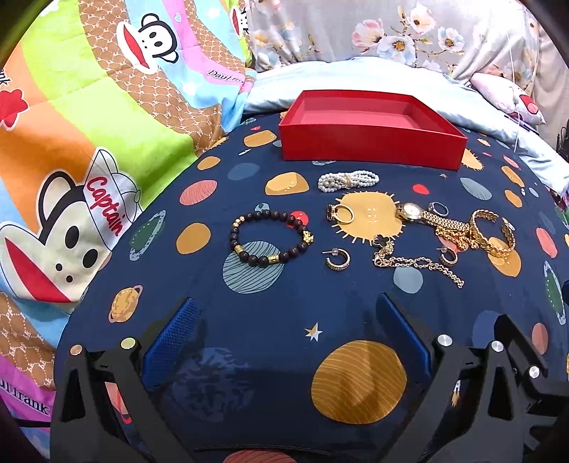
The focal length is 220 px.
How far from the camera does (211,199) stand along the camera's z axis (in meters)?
0.230

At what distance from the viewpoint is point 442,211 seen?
174mm

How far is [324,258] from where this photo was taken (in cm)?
15.8

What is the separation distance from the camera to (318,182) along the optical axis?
22.5cm

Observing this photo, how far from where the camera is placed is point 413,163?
22.6cm

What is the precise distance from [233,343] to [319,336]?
53 millimetres

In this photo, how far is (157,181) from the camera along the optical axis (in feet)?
0.883

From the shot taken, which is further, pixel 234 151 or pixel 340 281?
pixel 234 151

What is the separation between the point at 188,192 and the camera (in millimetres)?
251

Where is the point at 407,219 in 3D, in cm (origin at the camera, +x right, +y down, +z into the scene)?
(10.9, -1.1, 17.4)

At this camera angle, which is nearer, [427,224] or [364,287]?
[364,287]

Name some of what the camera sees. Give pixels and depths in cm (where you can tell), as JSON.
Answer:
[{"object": "pearl bracelet", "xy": [346, 181]}, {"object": "gold cuff", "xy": [492, 233]}, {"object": "dark bead bracelet", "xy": [272, 237]}, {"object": "empty red box", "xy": [369, 144], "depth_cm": 22.6}, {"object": "silver ring", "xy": [438, 208]}, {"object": "gold ring", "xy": [341, 214]}]

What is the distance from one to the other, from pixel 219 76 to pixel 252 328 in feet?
2.089

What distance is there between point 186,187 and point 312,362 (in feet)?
0.809

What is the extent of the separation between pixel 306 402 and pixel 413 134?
266mm

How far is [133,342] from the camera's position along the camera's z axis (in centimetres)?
6.2

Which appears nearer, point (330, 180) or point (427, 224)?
point (427, 224)

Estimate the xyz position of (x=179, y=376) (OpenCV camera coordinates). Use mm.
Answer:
(-66, 91, 104)
